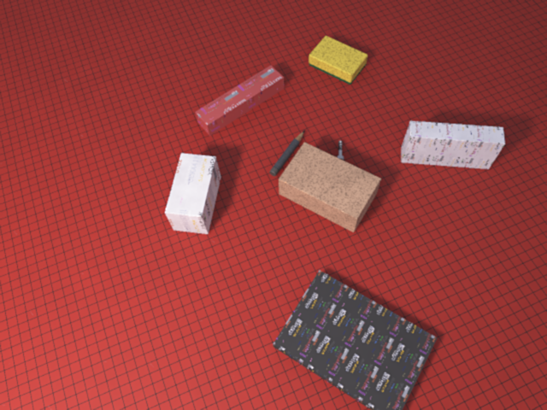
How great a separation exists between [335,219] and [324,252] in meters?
0.07

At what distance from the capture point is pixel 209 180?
0.90 m

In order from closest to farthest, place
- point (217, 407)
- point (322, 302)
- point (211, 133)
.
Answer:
point (217, 407)
point (322, 302)
point (211, 133)

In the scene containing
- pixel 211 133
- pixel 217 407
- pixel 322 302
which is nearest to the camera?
pixel 217 407

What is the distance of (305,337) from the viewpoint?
81.9cm

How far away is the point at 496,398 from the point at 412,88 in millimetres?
638

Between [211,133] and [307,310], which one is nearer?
[307,310]

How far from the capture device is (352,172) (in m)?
0.92

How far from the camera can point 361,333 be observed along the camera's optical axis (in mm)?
819

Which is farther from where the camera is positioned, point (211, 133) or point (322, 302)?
point (211, 133)

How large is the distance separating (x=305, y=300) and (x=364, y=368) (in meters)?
0.14

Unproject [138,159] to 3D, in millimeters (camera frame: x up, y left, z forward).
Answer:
(94, 278, 1022)

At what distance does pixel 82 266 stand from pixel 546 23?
3.790 ft

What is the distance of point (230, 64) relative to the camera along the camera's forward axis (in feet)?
3.72

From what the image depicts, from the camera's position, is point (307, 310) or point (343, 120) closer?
point (307, 310)

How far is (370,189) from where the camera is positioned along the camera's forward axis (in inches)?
35.53

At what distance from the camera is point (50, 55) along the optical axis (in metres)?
1.17

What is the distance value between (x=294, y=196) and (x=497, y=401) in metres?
0.48

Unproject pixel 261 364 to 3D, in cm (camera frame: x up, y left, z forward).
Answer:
(-26.4, 1.9, 82.1)

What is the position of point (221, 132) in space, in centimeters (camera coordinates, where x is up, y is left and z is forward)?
(15.3, 10.9, 104.6)

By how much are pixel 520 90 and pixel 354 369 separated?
710mm

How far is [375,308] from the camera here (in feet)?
2.75

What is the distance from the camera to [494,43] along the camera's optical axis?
1137 millimetres
